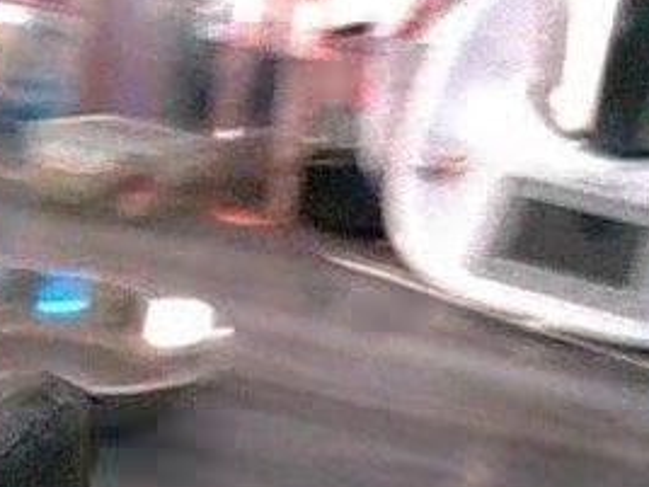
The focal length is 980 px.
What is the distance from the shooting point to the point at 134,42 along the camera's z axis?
96.6 cm

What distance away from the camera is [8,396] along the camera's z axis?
0.285ft

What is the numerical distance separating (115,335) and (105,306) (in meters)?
0.018

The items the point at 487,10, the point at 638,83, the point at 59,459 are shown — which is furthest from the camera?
the point at 487,10

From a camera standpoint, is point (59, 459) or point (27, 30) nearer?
point (59, 459)

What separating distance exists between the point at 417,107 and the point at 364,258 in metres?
0.122

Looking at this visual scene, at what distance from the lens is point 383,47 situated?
0.869 meters

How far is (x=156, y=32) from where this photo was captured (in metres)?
0.958

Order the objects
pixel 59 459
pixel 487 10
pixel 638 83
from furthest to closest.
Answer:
pixel 487 10 → pixel 638 83 → pixel 59 459

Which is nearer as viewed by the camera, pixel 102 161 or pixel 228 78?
pixel 102 161

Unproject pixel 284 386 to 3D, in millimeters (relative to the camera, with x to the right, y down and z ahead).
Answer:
(-20, 69, 471)

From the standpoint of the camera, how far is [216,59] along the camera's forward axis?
3.114 feet

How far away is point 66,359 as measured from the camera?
0.429 metres

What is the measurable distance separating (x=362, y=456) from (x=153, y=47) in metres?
0.641

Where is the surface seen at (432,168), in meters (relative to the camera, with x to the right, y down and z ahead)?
(0.075, -0.052, 0.700)

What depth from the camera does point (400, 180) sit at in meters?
0.700

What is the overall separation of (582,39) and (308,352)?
12.73 inches

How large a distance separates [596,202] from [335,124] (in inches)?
11.58

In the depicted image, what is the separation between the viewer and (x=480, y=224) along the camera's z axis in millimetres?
671

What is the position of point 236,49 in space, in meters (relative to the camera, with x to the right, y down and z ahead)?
(-0.072, -0.153, 0.803)

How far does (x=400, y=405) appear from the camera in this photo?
476mm

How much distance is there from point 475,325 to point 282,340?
0.536 ft

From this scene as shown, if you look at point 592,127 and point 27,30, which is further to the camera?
point 27,30
